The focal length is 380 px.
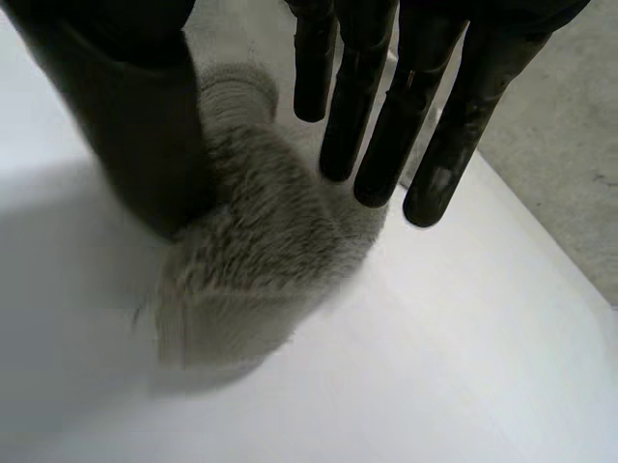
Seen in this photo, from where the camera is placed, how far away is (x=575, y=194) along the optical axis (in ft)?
2.00

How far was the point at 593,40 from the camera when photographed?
1.789ft

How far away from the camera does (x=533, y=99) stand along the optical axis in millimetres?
601

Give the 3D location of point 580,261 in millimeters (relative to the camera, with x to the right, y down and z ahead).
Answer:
(460, 56, 629)

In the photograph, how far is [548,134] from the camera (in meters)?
0.60

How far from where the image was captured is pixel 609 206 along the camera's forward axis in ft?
1.93

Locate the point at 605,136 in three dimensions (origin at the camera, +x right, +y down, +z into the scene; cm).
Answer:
(45.3, -13.9, 56.8)

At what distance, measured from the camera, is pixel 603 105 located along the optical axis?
0.56m

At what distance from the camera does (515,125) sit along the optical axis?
62.4cm

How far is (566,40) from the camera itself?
56.1 cm

